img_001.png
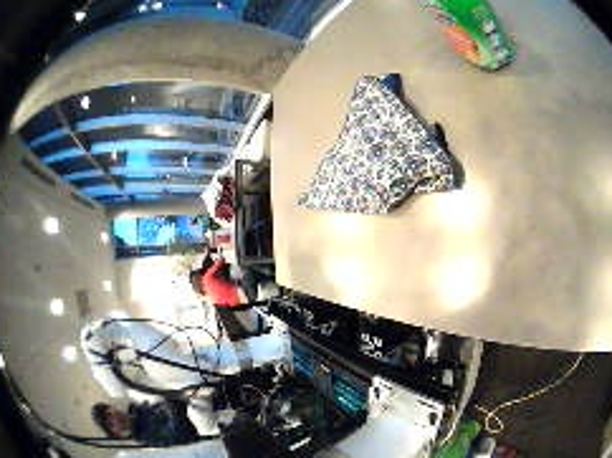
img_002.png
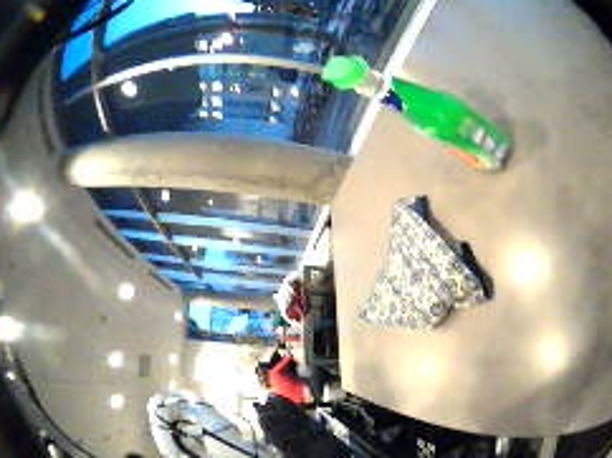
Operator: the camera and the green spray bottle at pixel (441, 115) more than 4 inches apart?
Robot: yes
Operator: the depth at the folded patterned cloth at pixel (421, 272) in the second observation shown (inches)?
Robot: 12 inches
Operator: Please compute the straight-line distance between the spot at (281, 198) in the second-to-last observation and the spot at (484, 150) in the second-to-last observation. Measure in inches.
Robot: 24 inches
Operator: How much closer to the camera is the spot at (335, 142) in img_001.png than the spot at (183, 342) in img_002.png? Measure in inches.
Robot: 185 inches
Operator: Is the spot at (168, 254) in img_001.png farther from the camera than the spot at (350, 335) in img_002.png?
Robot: yes
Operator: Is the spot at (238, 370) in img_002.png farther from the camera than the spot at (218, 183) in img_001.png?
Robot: yes
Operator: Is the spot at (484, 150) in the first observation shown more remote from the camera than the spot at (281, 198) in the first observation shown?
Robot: no
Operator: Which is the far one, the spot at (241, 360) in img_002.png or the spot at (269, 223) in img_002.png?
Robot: the spot at (241, 360) in img_002.png
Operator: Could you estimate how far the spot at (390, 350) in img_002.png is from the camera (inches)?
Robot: 15 inches
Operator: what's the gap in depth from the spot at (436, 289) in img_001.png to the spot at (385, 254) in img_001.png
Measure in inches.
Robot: 3 inches
